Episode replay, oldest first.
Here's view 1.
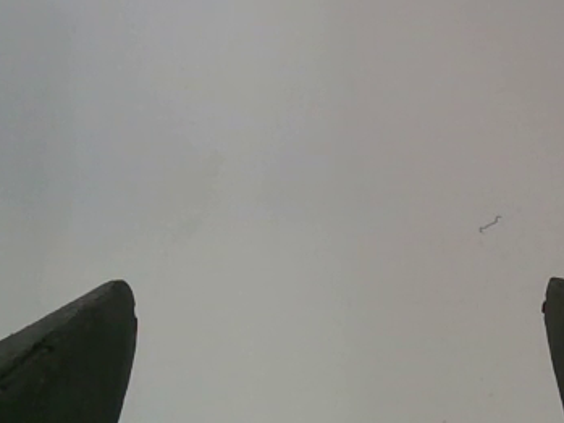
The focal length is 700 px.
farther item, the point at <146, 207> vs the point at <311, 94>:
the point at <311, 94>
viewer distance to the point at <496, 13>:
51 centimetres
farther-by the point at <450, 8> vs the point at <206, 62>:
8 centimetres
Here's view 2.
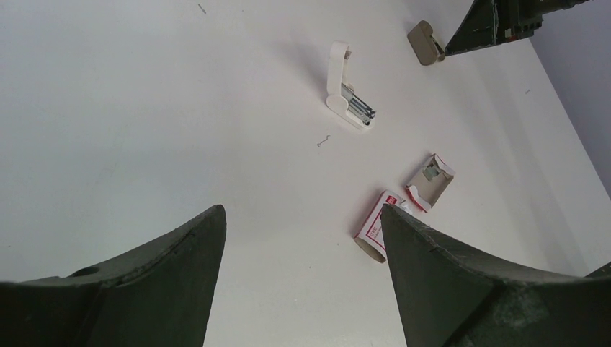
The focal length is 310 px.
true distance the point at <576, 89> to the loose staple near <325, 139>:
65 centimetres
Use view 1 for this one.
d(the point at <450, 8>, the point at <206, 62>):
19 centimetres
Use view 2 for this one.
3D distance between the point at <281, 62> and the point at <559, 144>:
55 centimetres
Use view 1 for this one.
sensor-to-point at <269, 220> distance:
39 centimetres
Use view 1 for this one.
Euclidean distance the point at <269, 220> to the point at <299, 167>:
4 centimetres
